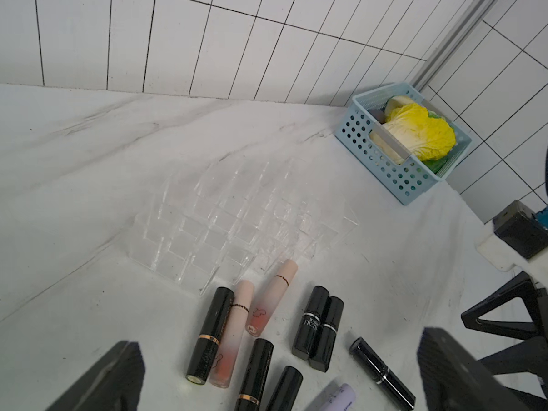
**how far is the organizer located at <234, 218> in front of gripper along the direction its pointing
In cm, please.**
26.1 centimetres

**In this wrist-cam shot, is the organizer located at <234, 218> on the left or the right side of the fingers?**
Left

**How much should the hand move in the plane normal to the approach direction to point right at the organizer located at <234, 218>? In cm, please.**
Left 3.6 centimetres; down 13.0 centimetres

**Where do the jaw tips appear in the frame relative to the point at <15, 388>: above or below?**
Above

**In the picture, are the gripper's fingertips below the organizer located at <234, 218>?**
Yes

